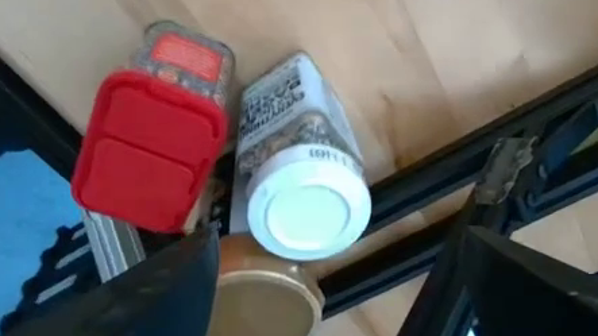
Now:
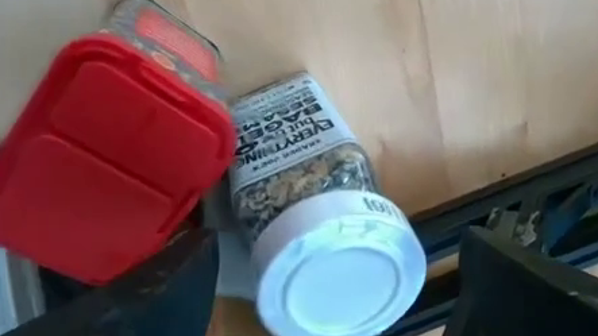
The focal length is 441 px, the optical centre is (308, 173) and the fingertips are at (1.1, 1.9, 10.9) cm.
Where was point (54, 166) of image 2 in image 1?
[114, 158]
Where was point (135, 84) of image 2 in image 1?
[148, 98]
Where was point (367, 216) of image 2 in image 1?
[308, 162]
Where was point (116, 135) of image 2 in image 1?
[145, 132]
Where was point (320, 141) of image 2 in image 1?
[292, 110]
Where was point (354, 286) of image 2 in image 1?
[314, 212]
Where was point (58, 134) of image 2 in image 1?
[112, 137]
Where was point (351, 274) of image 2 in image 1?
[309, 203]
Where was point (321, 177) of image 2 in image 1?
[291, 138]
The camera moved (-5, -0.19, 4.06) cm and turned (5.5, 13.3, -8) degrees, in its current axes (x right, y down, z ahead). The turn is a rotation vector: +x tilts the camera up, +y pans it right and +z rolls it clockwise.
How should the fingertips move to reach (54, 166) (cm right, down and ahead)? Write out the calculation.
In image 1: (114, 158)
Lens distortion: small
Without the rotation = (114, 158) rotated by (-5.5, -13.3, 8) degrees = (-22, 163)
Disparity in x = -22 - 54 = -76 px
Pixels from centre = -22 - 308 = -330 px
Depth = (focal length · move right - pixels from centre · move ahead) / disparity = (441 · (-5) - (-330) · 4.06) / (-76) = (-2205 - (-1339.8)) / (-76) = -865.2 / (-76) = 11.4 cm
Right of the camera = (x - centre x) · depth / focal length = (54 - 308) · 11.4 / 441 = -6.6 cm
Down from the camera = (y - centre y) · depth / focal length = (166 - 173) · 11.4 / 441 = -0.2 cm
From the fingertips = (right, down, depth) - fingertips = (-6.6, -0.2, 11.4) - (1.1, 1.9, 10.9) = (-7.7, -2.1, 0.5) cm
Between the fingers? no
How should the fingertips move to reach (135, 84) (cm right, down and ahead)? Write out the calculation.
In image 1: (148, 98)
Lens distortion: small
Without the rotation = (148, 98) rotated by (-5.5, -13.3, 8) degrees = (34, 103)
Disparity in x = 34 - 135 = -101 px
Pixels from centre = 34 - 308 = -274 px
Depth = (focal length · move right - pixels from centre · move ahead) / disparity = (441 · (-5) - (-274) · 4.06) / (-101) = (-2205 - (-1112.44)) / (-101) = -1092.56 / (-101) = 10.8 cm
Right of the camera = (x - centre x) · depth / focal length = (135 - 308) · 10.8 / 441 = -4.2 cm
Down from the camera = (y - centre y) · depth / focal length = (84 - 173) · 10.8 / 441 = -2.2 cm
From the fingertips = (right, down, depth) - fingertips = (-4.2, -2.2, 10.8) - (1.1, 1.9, 10.9) = (-5.3, -4.1, -0.1) cm
Between the fingers? no
